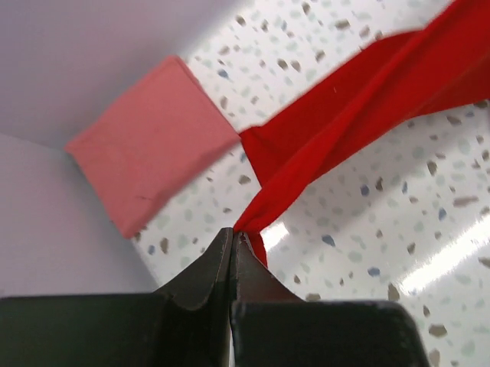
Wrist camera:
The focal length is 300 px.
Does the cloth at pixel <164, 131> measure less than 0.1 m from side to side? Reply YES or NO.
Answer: NO
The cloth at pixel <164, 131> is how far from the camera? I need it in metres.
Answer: 0.497 m
